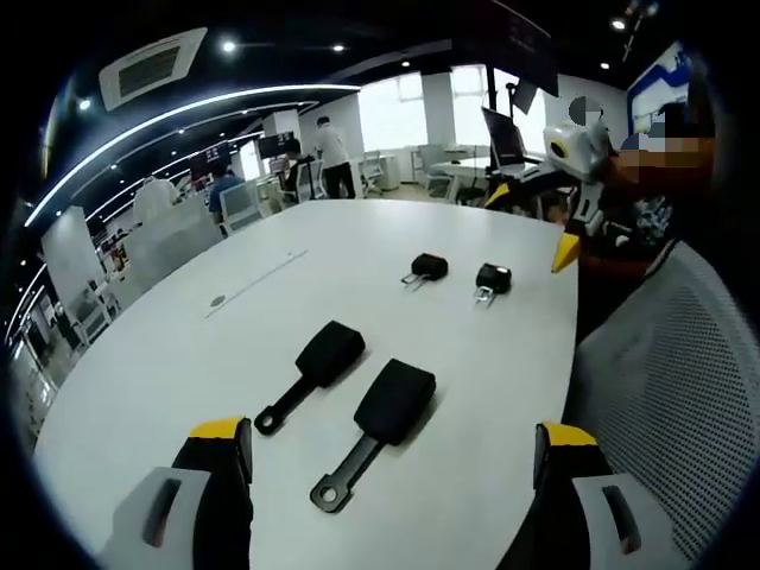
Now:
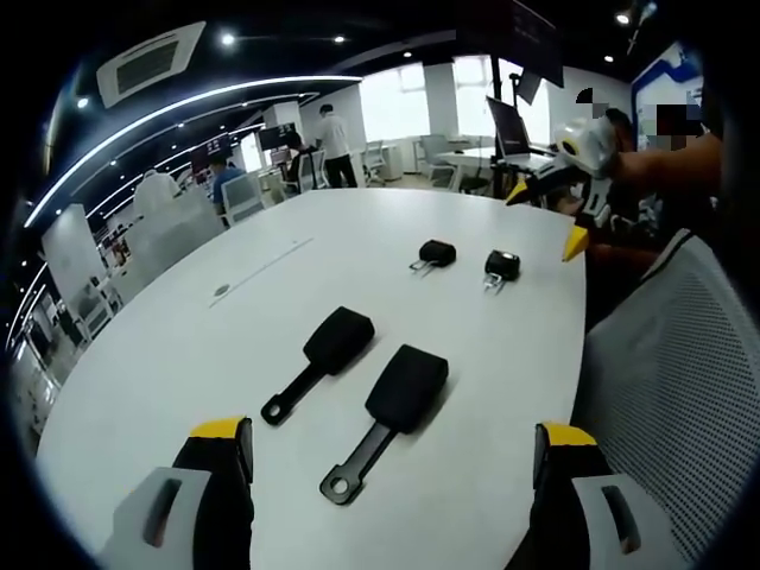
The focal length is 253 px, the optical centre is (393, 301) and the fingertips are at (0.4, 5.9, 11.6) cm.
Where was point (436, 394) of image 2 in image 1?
[423, 408]
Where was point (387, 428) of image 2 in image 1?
[375, 439]
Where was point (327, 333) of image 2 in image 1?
[318, 346]
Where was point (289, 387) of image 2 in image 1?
[281, 399]
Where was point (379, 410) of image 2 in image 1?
[367, 422]
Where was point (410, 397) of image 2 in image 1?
[397, 410]
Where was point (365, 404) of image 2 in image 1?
[354, 416]
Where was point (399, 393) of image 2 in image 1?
[387, 406]
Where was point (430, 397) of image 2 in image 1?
[417, 410]
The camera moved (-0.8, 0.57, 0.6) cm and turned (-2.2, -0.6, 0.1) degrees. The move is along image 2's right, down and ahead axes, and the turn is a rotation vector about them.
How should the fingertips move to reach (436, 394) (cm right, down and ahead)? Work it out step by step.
In image 1: (423, 408)
Lens distortion: small
Corrected for the turn = (423, 408) rotated by (2.2, 0.6, -0.1) degrees = (425, 397)
Disparity in x = 425 - 436 = -11 px
Pixels from centre = 425 - 393 = 32 px
Depth = (focal length · move right - pixels from centre · move ahead) / disparity = (253 · (-0.8) - 32 · 0.6) / (-11) = (-202.4 - 19.2) / (-11) = -221.6 / (-11) = 20.1 cm
Right of the camera ≈ 3.6 cm
Down from the camera ≈ 7.9 cm
From the fingertips = (right, down, depth) - fingertips = (3.6, 7.9, 20.1) - (0.4, 5.9, 11.6) = (3.2, 2.0, 8.5) cm
Would closing now pinch that exact spot? no
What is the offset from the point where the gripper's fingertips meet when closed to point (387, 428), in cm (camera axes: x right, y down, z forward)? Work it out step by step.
In image 1: (375, 439)
Lens distortion: too large to triangulate
Depth by eye ≈ 19.5 cm
Right of the camera ≈ -0.5 cm
Down from the camera ≈ 10.7 cm
From the fingertips = (right, down, depth) - fingertips = (-0.5, 10.7, 19.5) - (0.4, 5.9, 11.6) = (-0.9, 4.8, 7.9) cm
Would closing now pinch that exact spot? no
